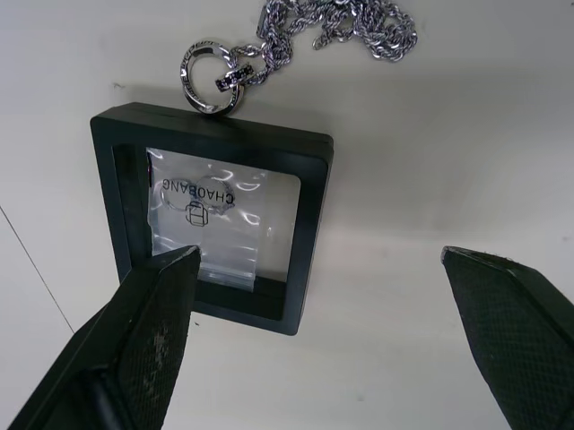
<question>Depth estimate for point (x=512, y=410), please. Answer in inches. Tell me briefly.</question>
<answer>I'd estimate 2.8 in.</answer>
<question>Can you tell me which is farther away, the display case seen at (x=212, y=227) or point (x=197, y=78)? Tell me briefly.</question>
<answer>I'd go with the display case seen at (x=212, y=227).</answer>
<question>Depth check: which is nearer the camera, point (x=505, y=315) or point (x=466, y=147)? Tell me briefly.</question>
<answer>Point (x=505, y=315) is the nearer one.</answer>
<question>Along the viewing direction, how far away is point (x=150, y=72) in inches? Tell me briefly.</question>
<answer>Depth: 4.3 in.</answer>
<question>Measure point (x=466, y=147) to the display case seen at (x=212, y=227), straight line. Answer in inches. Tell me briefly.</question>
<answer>Around 3.6 in, point to point.</answer>
